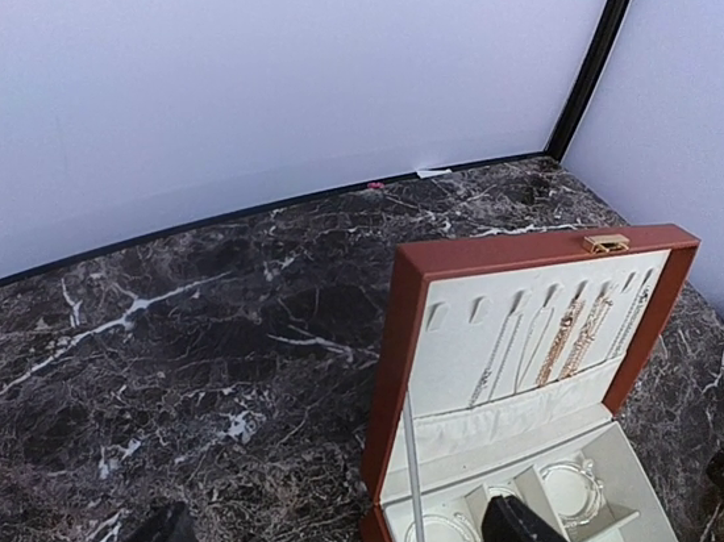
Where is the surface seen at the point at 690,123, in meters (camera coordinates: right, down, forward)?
(0.563, -0.254, 0.604)

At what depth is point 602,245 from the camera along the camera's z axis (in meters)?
0.213

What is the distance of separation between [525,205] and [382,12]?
13.97 inches

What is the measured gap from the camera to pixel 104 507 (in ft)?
0.870

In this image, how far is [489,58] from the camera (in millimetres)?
597

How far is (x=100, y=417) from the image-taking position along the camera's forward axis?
315 millimetres

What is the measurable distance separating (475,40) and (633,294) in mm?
436

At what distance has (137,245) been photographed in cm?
45.6

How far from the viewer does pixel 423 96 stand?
58.5 centimetres

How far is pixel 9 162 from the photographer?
0.333 m

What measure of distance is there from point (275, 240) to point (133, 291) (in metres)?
0.167

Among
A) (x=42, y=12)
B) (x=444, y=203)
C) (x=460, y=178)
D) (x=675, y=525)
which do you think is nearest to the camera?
(x=42, y=12)

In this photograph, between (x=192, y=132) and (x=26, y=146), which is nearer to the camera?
(x=26, y=146)

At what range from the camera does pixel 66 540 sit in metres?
0.238

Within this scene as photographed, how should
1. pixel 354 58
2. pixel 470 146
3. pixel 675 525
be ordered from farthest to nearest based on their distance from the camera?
pixel 470 146, pixel 354 58, pixel 675 525

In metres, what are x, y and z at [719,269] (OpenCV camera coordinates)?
(0.624, -0.010, 0.619)

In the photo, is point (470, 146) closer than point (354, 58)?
No

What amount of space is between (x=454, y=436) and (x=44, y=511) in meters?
0.310

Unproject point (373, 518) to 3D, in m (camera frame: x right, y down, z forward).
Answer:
(0.009, 0.161, 0.264)

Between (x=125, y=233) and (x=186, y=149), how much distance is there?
12.2 cm

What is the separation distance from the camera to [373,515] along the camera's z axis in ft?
0.863

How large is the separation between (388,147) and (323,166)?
4.11 inches
